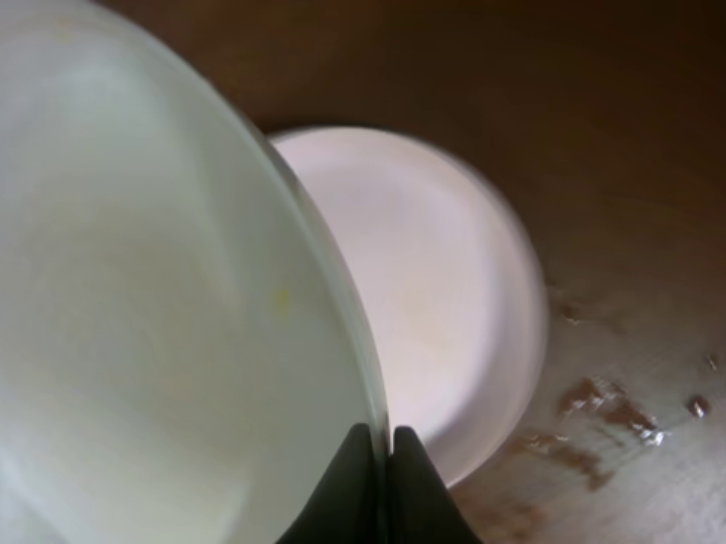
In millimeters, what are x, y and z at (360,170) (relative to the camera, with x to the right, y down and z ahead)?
(-1, -52, 249)

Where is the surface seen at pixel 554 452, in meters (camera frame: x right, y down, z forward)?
(0.103, 0.097, 0.259)

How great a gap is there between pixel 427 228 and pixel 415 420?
100mm

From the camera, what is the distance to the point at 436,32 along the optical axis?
26.8 centimetres

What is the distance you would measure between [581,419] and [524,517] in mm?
61

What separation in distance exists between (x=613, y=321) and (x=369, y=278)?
0.135 meters

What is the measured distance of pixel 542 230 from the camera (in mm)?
264

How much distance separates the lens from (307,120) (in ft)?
0.879

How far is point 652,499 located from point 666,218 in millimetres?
153

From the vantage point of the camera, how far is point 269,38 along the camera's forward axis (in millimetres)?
270

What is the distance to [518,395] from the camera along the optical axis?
0.259 meters

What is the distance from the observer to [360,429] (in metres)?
0.088

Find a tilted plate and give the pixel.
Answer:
(100, 304)

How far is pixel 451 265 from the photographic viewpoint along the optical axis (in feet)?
0.826

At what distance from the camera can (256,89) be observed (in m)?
0.269
